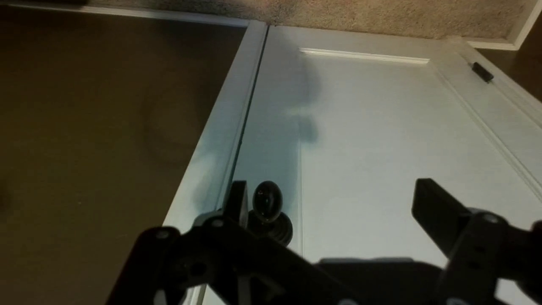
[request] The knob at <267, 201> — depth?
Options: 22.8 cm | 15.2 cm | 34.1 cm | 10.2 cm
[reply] 34.1 cm
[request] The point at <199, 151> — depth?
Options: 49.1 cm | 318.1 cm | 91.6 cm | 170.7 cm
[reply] 49.1 cm
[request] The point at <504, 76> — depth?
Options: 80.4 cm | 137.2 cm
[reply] 80.4 cm
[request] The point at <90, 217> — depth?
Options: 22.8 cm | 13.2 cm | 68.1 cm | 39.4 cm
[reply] 39.4 cm
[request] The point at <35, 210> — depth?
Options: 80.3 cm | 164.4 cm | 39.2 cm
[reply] 39.2 cm
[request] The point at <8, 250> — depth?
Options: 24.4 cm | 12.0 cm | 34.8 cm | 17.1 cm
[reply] 34.8 cm
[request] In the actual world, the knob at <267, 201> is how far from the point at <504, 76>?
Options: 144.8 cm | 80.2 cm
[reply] 80.2 cm
